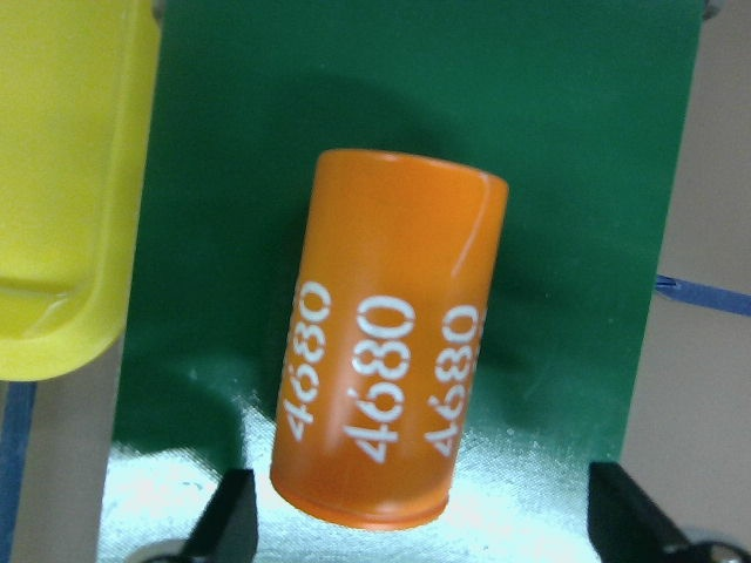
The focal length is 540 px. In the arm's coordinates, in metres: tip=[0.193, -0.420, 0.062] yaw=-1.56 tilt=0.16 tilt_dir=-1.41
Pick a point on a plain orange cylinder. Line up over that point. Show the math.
Plain orange cylinder: at (403, 235)
Spot straight below the gripper: (418, 481)
Error right in the image ≈ -0.012 m
Error up in the image ≈ 0.072 m
Image right, in the arm's axes = (cos(yaw), sin(yaw)) = (cos(-1.56), sin(-1.56)) = (0.011, -1.000)
Image up, in the arm's axes = (-sin(yaw), cos(yaw)) = (1.000, 0.011)
Move = error right × image right + error up × image up = -0.012 × (0.011, -1.000) + 0.072 × (1.000, 0.011) = (0.072, 0.013) m
New position = tip + move = (0.193, -0.420) + (0.072, 0.013) = (0.265, -0.407) m
Distance to move = √(0.072² + 0.013²) = 0.073 m
Already lined up (within 0.02 m)? 0.073 ≥ 0.02, so no
